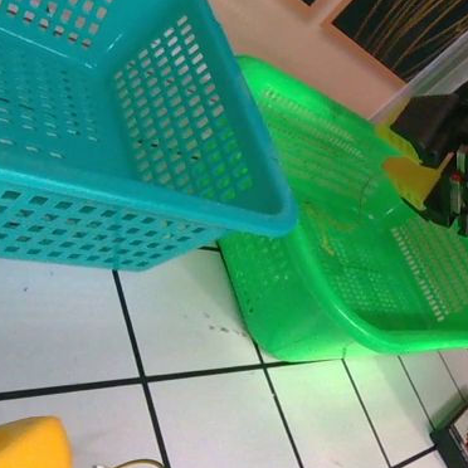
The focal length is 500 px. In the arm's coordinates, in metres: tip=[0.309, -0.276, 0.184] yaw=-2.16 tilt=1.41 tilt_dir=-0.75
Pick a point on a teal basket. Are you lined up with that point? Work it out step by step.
Teal basket: at (86, 130)
Where the gripper would land if lowered straight down: below the picture
Gap right in the picture ≈ -0.067 m
Gap up in the picture ≈ 0.284 m
Picture right, in the arm's axes = (cos(yaw), sin(yaw)) = (cos(-2.16), sin(-2.16)) = (-0.556, -0.831)
Picture up, in the arm's axes = (-sin(yaw), cos(yaw)) = (0.831, -0.556)
Move = gap right × picture right + gap up × picture up = -0.067 × (-0.556, -0.831) + 0.284 × (0.831, -0.556) = (0.273, -0.102) m
New position = tip + move = (0.309, -0.276) + (0.273, -0.102) = (0.582, -0.378) m
Distance to move = √(0.273² + (-0.102)²) = 0.291 m
Lined up (within 0.02 m)? 0.291 ≥ 0.02, so no
